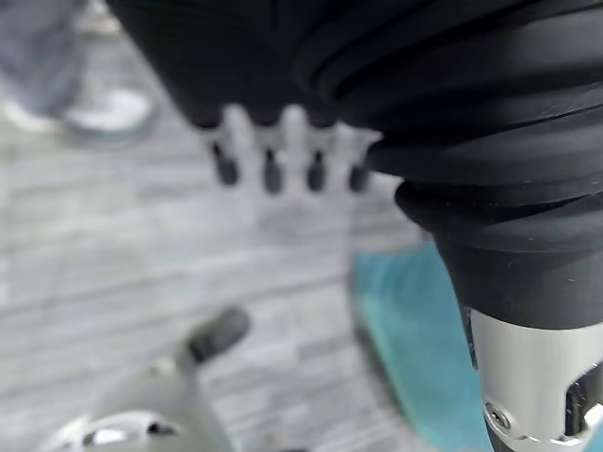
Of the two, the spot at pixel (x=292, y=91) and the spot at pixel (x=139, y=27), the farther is the spot at pixel (x=292, y=91).
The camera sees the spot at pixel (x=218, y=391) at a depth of twenty-one inches.
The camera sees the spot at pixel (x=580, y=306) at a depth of three inches.
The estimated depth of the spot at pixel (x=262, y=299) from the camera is twenty-three inches.
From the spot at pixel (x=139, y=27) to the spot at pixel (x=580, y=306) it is five inches.
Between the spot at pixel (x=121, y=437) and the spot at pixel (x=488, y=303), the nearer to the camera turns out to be the spot at pixel (x=488, y=303).
